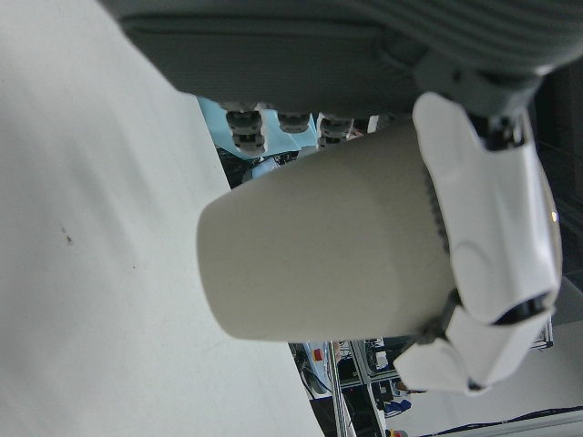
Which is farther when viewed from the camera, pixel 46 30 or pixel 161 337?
pixel 161 337

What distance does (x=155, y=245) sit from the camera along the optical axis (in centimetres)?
32.0

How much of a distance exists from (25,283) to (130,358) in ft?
0.285

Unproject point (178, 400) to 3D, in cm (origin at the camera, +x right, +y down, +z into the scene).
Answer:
(-8.1, 13.0, 29.8)

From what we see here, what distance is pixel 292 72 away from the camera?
8.3 cm

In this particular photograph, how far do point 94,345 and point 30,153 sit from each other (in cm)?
10.7

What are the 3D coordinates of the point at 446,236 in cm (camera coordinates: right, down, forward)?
(3.6, 0.5, 9.8)

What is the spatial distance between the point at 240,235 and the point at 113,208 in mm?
184

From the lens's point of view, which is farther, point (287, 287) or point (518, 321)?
point (287, 287)

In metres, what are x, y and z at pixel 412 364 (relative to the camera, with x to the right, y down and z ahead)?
(0.033, 0.041, 0.116)

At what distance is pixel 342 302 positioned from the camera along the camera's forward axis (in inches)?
4.47

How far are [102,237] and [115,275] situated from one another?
2.5 cm

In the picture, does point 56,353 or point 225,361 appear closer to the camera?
point 56,353

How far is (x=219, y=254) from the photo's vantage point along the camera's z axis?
12.9cm

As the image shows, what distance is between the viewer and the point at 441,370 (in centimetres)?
10.5

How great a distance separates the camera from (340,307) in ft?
0.375

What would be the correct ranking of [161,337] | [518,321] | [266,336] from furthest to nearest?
[161,337], [266,336], [518,321]

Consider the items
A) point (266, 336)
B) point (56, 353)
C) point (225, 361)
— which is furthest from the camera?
point (225, 361)

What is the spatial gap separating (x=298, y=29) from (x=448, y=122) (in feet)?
0.102

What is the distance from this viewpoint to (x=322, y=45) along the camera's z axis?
0.074 meters

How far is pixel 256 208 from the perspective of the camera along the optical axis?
0.412 feet

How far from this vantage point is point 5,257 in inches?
7.36
